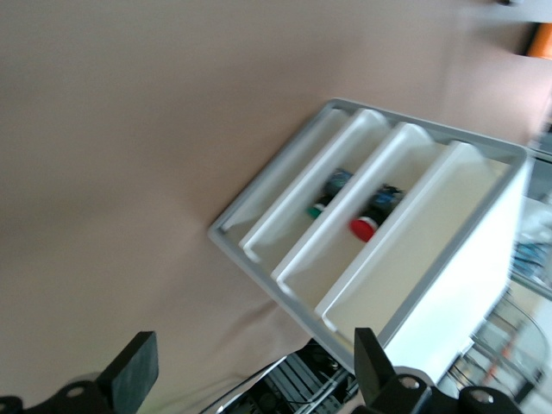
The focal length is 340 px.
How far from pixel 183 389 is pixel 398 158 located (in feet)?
1.842

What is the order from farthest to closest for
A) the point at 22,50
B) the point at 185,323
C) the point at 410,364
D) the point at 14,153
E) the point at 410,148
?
the point at 185,323 > the point at 410,148 > the point at 410,364 > the point at 14,153 > the point at 22,50

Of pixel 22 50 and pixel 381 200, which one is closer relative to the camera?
pixel 22 50

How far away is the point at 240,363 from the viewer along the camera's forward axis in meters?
0.710

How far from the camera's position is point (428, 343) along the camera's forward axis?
0.387 m

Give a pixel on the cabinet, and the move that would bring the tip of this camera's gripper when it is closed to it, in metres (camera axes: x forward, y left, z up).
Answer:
(448, 285), offset (0.168, -0.180, -0.012)

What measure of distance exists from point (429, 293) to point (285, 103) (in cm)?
31.0

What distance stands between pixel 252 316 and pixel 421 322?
394 millimetres

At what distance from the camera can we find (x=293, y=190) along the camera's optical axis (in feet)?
1.416

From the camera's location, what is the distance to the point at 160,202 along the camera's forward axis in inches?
16.66

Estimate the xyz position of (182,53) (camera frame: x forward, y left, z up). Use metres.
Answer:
(0.357, 0.104, 0.169)

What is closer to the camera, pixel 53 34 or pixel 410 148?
pixel 53 34

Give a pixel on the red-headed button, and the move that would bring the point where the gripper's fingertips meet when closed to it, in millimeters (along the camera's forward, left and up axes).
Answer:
(364, 228), offset (247, -116, 41)

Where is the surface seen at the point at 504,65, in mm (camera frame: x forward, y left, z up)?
(836, -569, 366)

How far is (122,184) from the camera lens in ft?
1.254

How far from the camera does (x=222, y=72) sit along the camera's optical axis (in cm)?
39.4

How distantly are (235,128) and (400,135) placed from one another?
20.8 centimetres

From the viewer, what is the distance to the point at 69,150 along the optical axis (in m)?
0.333

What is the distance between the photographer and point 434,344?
1.341ft
